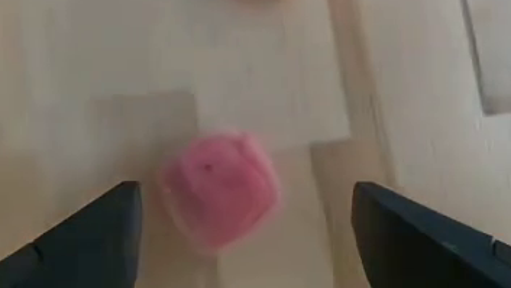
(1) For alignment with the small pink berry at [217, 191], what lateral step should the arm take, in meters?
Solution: My estimate is 0.010 meters to the left.
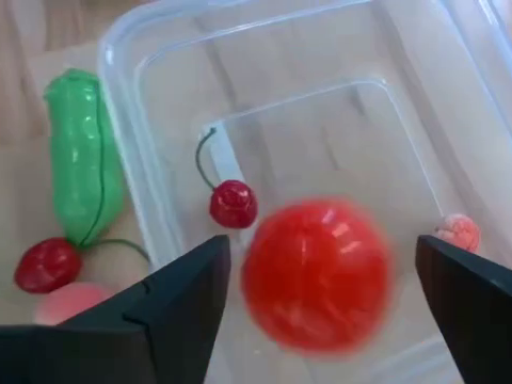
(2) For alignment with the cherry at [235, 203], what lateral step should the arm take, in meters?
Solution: My estimate is 0.045 meters to the left.
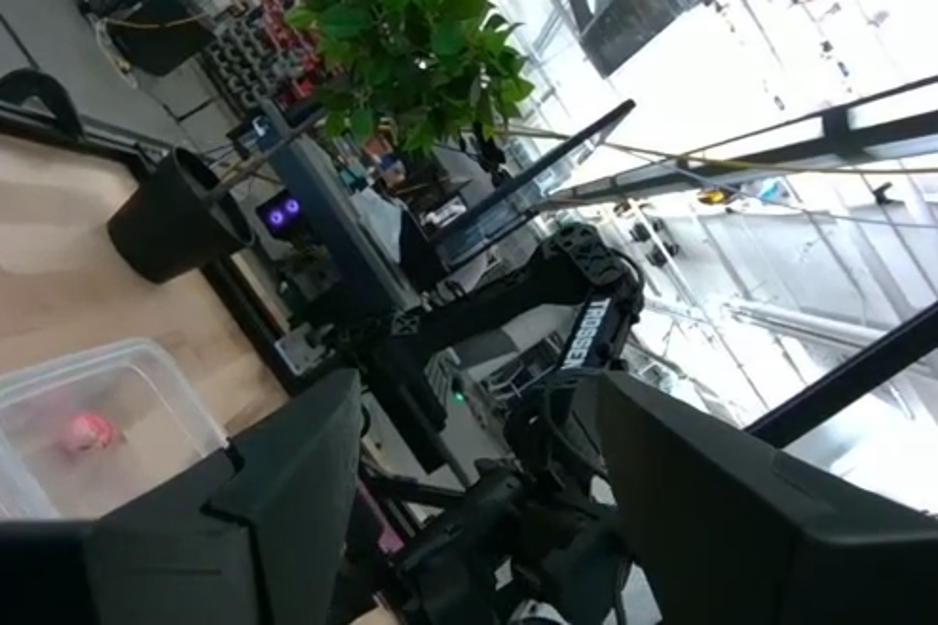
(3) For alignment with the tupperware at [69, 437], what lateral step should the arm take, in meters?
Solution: My estimate is 0.217 meters to the left.
